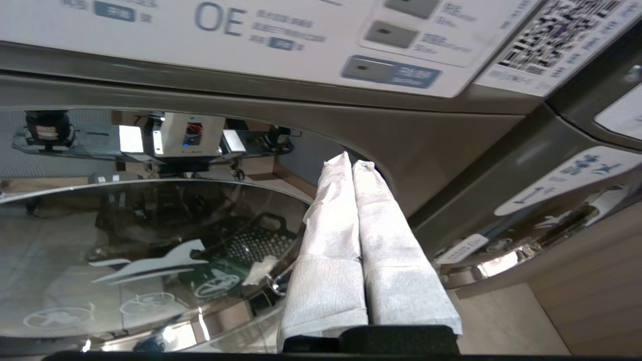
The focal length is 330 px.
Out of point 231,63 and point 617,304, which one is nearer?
point 231,63

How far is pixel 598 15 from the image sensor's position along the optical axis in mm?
202

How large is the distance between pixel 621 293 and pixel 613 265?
10.0 centimetres

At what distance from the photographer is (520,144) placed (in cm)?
36.0

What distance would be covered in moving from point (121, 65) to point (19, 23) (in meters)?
0.027

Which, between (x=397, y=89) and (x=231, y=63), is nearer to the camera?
(x=231, y=63)

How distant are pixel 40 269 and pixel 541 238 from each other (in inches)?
37.39

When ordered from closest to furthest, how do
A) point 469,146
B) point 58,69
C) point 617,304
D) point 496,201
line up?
point 58,69 < point 469,146 < point 496,201 < point 617,304

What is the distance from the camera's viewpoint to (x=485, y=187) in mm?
411

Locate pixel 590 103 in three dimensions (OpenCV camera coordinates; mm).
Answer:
(265, -80, 312)

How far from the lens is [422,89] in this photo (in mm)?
192

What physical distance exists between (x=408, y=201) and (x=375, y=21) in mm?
255

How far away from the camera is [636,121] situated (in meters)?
0.325

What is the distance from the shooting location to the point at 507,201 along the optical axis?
0.423 meters

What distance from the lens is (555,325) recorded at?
1361 millimetres

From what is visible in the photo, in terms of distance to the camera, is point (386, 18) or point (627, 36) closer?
point (386, 18)

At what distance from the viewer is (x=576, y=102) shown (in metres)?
0.316

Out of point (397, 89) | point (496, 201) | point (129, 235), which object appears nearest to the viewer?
point (397, 89)

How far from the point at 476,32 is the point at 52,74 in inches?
7.32

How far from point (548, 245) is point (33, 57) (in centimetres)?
98.3

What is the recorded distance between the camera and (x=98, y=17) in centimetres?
10.1

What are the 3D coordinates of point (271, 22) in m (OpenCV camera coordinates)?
(-0.018, -0.062, 0.122)

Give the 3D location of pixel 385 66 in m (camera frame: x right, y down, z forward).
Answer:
(0.034, -0.060, 0.164)
